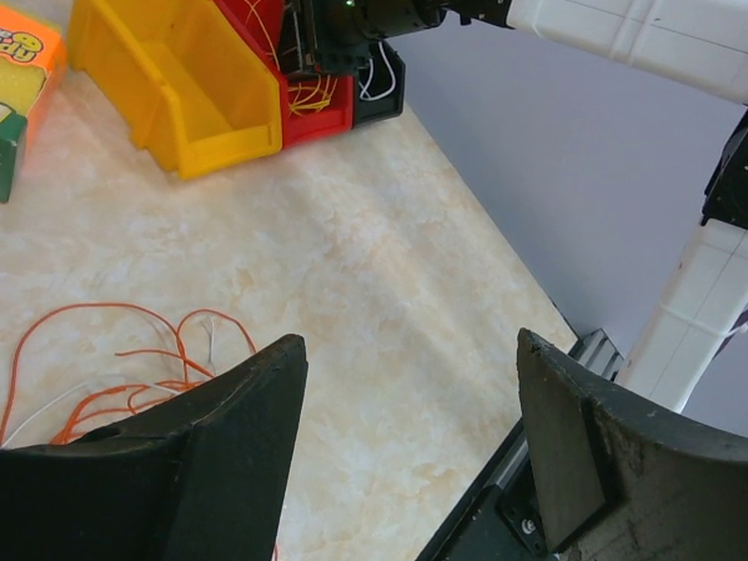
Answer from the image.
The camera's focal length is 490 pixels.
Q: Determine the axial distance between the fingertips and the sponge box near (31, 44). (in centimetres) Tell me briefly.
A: The gripper's remaining advance to be level with the sponge box near (31, 44) is 25.9 centimetres.
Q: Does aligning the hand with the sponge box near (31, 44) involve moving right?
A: No.
